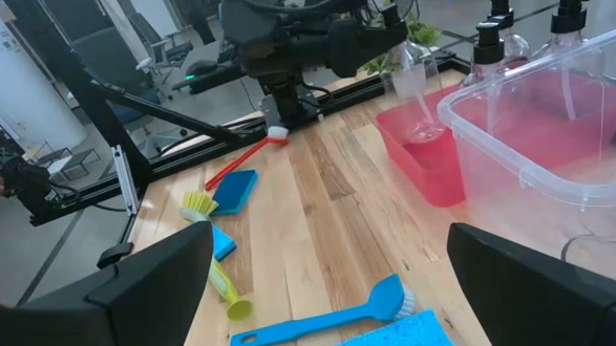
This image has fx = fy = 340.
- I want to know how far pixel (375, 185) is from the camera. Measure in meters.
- roughly 0.504 meters
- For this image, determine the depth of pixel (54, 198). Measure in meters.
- roughly 0.771 meters
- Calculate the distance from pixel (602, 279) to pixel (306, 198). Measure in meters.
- roughly 0.462 meters
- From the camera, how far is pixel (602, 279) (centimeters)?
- roughly 6.8 centimeters
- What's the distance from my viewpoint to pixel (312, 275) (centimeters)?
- roughly 39.9 centimeters
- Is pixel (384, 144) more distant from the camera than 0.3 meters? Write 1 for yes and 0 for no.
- 1
